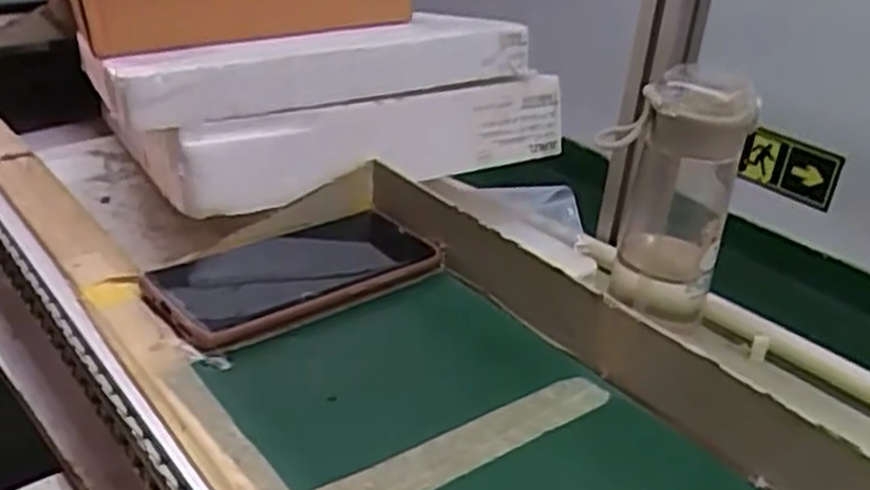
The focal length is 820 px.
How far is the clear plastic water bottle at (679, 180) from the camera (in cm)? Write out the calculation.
Opposite edges: (698, 65), (626, 306)
Actual span ≈ 18.7 cm
Span in the image = √((698 - 626)² + (306 - 65)²) = 252 px
Depth = focal length · actual span / span in the image = 820 · 18.7 / 252 = 60.8 cm
